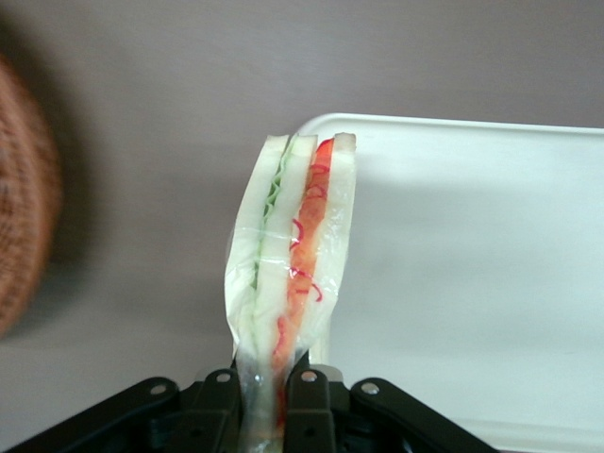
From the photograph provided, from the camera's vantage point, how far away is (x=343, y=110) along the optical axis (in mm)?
252

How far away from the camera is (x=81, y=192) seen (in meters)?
0.276

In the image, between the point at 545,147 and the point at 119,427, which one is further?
the point at 545,147

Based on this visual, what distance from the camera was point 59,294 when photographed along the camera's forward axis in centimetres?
30.2

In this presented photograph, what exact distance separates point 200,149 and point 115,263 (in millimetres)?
118

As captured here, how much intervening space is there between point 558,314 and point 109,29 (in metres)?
0.385

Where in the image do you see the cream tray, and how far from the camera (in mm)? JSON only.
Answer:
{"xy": [471, 265], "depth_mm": 274}

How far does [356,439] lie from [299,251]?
0.064m

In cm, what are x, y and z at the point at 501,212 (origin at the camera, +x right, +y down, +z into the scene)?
(14.2, -1.3, 26.2)

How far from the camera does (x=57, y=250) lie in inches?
11.42

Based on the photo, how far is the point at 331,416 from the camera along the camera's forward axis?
3.62 inches

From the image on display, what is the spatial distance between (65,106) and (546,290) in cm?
37.8

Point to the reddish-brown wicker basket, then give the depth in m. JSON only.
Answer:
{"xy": [25, 245], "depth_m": 0.228}

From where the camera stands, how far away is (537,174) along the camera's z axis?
0.253m

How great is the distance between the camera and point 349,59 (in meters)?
0.243

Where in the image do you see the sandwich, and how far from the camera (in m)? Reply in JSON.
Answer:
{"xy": [288, 274], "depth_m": 0.134}

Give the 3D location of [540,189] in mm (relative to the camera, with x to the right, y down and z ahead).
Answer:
(166, -30, 256)

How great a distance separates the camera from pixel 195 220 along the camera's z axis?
0.917 ft

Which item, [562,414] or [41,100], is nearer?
[41,100]

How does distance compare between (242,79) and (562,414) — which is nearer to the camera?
(242,79)
